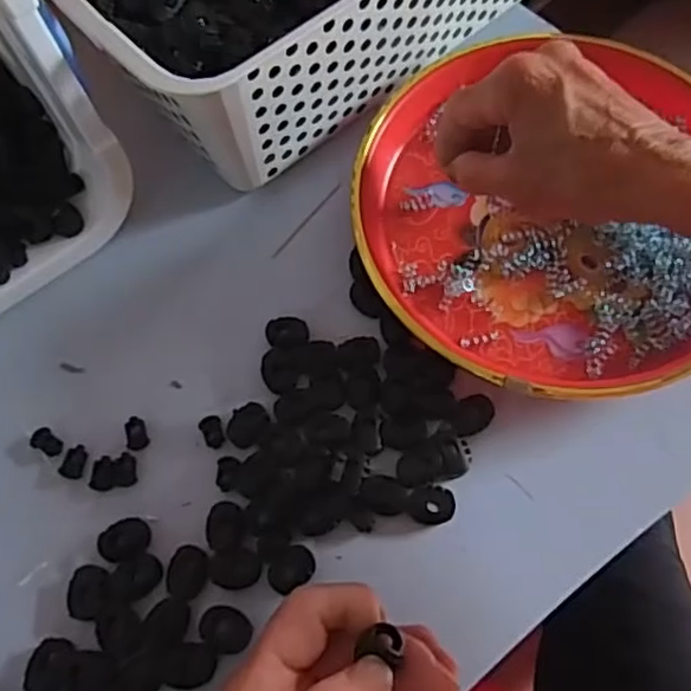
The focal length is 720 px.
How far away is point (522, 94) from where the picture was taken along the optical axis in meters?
0.297

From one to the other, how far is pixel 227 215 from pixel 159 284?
0.055 meters

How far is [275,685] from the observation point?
0.927ft

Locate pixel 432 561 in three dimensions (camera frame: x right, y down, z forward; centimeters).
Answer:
(4.1, 9.7, 34.5)

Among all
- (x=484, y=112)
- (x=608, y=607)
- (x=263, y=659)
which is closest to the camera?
(x=263, y=659)

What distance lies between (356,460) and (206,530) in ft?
0.247

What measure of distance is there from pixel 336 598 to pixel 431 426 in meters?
0.101

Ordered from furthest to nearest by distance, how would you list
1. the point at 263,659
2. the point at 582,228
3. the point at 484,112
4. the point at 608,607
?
the point at 608,607 > the point at 582,228 > the point at 484,112 > the point at 263,659

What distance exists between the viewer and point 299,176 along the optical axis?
425 millimetres

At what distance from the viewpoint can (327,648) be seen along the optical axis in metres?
0.294

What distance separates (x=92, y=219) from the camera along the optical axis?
405mm

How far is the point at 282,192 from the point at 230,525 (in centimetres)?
18.7

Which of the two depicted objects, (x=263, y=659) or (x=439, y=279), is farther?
(x=439, y=279)

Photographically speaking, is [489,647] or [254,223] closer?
[489,647]

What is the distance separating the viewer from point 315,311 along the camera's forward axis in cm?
38.8

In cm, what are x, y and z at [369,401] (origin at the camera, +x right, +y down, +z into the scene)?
(1.3, 2.7, 36.6)

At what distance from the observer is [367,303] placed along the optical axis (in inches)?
15.19

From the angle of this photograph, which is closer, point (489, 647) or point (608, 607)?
point (489, 647)

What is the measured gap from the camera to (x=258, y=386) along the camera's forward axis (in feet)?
1.225

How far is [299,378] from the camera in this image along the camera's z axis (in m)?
0.374

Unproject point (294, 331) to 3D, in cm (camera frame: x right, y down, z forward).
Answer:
(-2.6, -0.8, 38.4)

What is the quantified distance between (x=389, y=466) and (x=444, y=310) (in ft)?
0.281

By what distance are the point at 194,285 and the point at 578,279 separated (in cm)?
20.6
